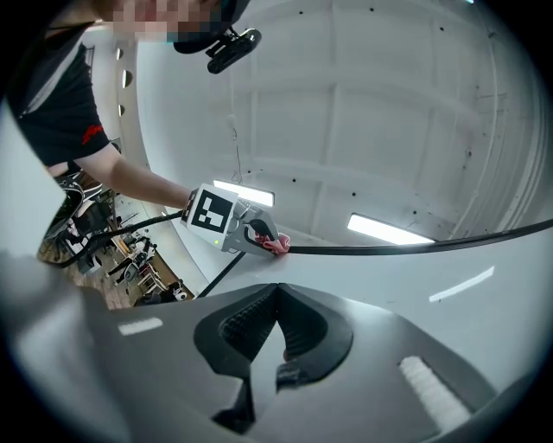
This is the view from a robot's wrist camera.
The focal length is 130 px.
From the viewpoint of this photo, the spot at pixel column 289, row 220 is 9.2 feet away.
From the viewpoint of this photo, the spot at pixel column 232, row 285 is 0.8 feet away.
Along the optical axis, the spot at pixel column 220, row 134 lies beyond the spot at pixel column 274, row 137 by 1.4 feet.
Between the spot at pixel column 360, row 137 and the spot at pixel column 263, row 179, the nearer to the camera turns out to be the spot at pixel column 360, row 137.
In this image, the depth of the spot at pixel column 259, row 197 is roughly 5.8 feet.
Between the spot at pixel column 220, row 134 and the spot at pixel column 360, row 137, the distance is 9.2 feet.
